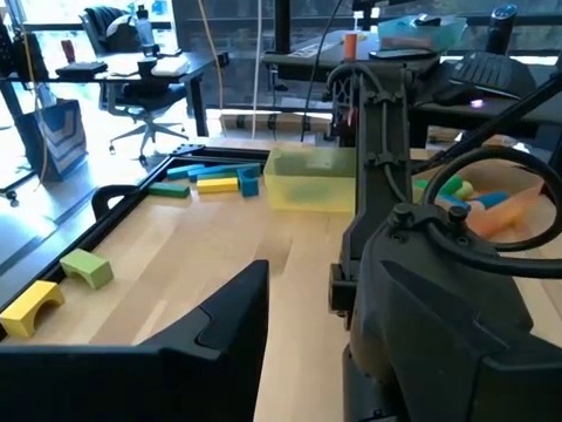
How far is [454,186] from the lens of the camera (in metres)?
0.60

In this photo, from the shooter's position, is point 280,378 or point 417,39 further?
point 417,39

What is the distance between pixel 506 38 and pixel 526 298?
2.21 metres

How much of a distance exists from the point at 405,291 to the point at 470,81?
1.03 meters

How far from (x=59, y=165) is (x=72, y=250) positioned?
8.523ft

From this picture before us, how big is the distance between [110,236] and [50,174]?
8.459 feet

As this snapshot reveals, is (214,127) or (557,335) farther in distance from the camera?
(214,127)

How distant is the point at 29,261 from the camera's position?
1.95 meters

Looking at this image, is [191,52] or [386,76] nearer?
[386,76]

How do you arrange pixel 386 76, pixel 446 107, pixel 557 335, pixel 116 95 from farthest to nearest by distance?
pixel 116 95 > pixel 446 107 > pixel 557 335 > pixel 386 76

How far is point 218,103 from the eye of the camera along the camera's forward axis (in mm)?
3438

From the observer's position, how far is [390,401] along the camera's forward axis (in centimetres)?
17.9

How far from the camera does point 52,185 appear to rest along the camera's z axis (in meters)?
2.67

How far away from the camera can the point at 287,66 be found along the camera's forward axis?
107.9cm

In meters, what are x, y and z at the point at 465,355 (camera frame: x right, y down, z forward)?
(0.030, 0.023, 0.061)

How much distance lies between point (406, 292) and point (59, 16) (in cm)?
411.0

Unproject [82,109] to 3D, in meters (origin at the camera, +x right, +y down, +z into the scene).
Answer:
(-1.596, -0.813, 3.022)

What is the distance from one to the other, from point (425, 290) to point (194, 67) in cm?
220.8

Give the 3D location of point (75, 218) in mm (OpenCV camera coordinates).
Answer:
(-1266, 47, 2311)

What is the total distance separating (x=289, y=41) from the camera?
1119mm

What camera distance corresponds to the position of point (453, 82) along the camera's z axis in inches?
37.25

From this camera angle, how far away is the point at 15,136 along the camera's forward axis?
3.43 m

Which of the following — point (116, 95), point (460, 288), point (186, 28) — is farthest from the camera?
point (186, 28)
